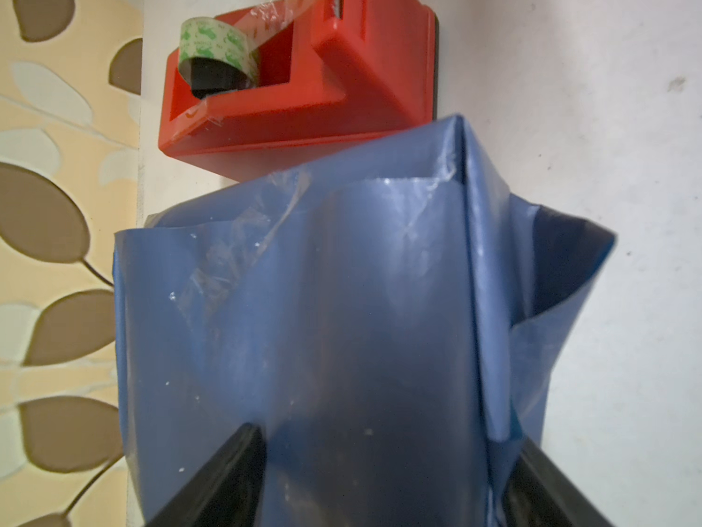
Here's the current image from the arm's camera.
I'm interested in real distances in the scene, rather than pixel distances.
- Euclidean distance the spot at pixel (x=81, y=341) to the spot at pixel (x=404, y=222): 45.0 centimetres
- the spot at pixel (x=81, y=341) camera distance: 38.2 centimetres
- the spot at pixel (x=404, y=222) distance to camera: 6.8 centimetres
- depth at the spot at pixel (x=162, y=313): 13.3 centimetres
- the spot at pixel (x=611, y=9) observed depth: 10.7 centimetres
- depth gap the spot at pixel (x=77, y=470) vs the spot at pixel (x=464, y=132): 28.7 centimetres
